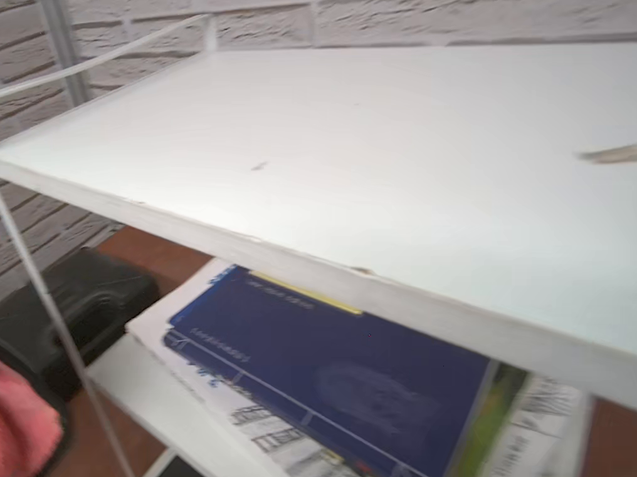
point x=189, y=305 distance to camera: 303 millimetres
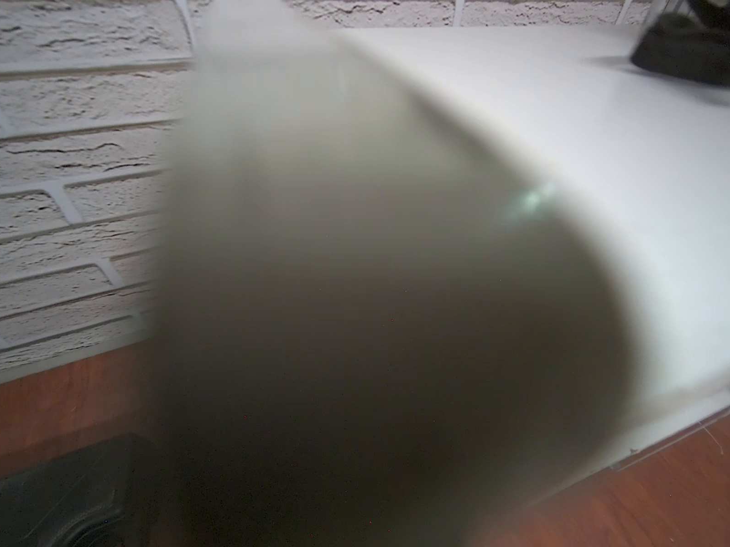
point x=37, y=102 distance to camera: 293 millimetres
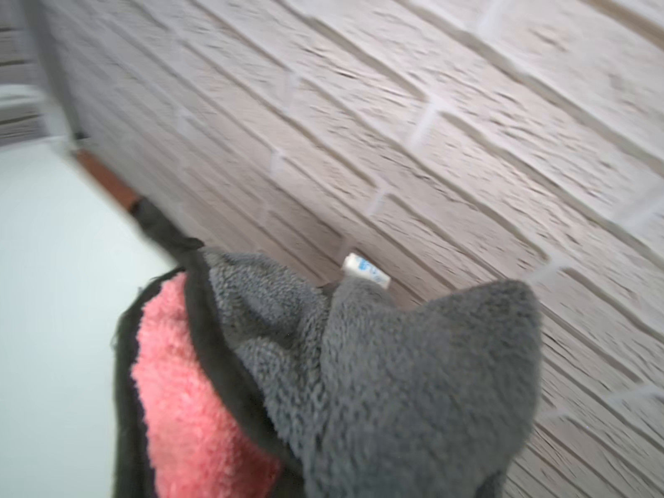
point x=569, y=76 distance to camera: 185 millimetres
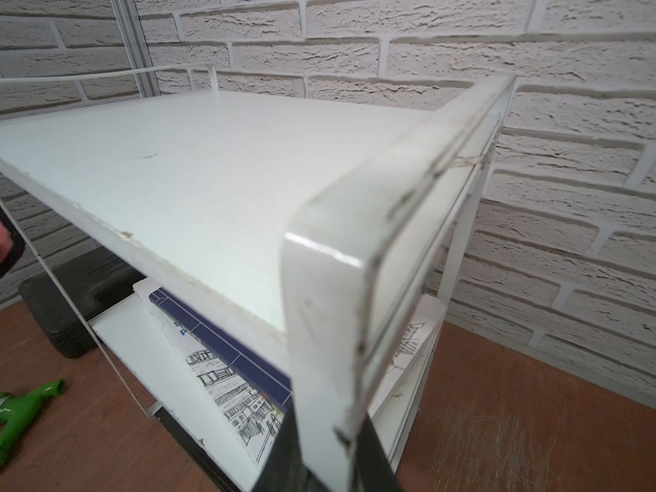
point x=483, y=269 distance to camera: 452 millimetres
